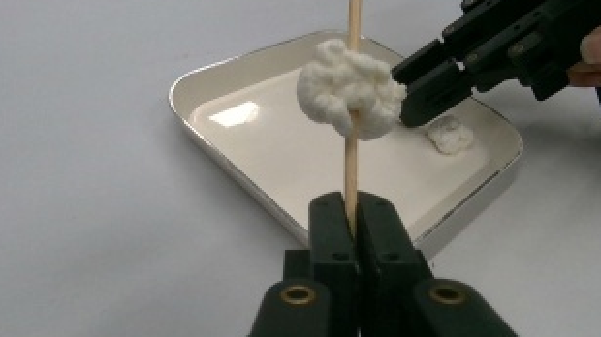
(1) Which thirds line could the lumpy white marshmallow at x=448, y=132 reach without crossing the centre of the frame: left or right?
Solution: right
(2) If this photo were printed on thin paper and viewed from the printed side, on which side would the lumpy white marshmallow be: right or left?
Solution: right
